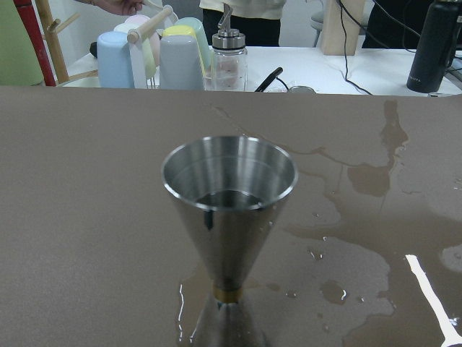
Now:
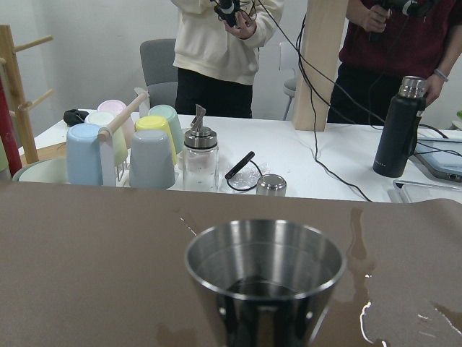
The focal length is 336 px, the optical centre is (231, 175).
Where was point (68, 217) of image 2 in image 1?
[105, 111]
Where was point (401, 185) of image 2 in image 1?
[436, 96]
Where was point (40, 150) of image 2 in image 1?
[70, 76]
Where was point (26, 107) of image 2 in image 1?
[55, 27]
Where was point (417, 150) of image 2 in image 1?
[454, 65]
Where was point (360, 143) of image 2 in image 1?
[393, 65]
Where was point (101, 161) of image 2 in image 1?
[132, 66]
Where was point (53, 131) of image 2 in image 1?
[81, 62]
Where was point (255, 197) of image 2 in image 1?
[286, 94]
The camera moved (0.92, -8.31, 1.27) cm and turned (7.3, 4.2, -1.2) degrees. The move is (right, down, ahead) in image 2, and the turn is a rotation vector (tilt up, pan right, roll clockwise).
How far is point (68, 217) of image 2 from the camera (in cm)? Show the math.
Same point in image 1: (105, 111)
Lens distortion: small
Corrected for the turn = (105, 111) rotated by (-7.3, -4.2, 1.2) degrees = (79, 150)
Shift in y = 150 - 217 = -67 px
Pixels from centre = 150 - 175 = -25 px
Depth = (focal length * move down - pixels from centre * move ahead) / shift = (336 * (-8.31) - (-25) * 1.27) / (-67) = (-2792.16 - (-31.75)) / (-67) = -2760.41 / (-67) = 41.2 cm
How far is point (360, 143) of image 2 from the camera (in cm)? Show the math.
Same point in image 1: (393, 65)
Lens distortion: small
Corrected for the turn = (393, 65) rotated by (-7.3, -4.2, 1.2) degrees = (361, 116)
Shift in y = 116 - 143 = -27 px
Pixels from centre = 116 - 175 = -59 px
Depth = (focal length * move down - pixels from centre * move ahead) / shift = (336 * (-8.31) - (-59) * 1.27) / (-27) = (-2792.16 - (-74.93)) / (-27) = -2717.23 / (-27) = 100.6 cm
